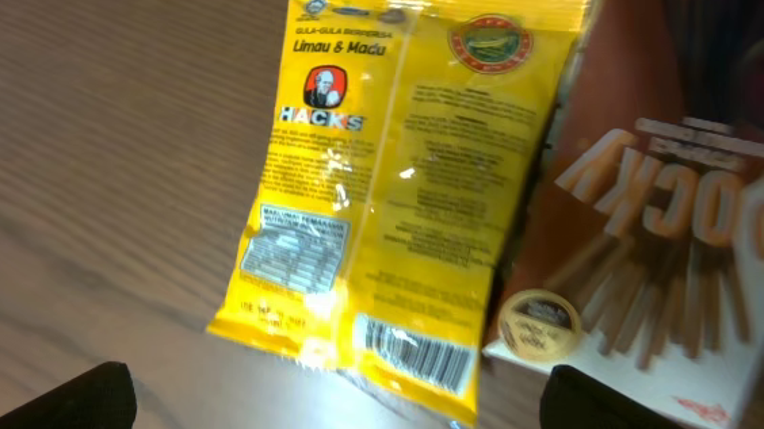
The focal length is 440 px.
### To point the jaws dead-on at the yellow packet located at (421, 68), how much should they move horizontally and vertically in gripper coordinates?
You'd move 3.2 cm to the right and 5.6 cm up.

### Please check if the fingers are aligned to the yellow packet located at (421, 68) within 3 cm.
No

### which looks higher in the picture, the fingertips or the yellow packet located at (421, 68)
In the picture, the yellow packet located at (421, 68) appears higher than the fingertips.

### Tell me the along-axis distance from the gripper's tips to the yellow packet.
9.5 cm in the pointing direction.

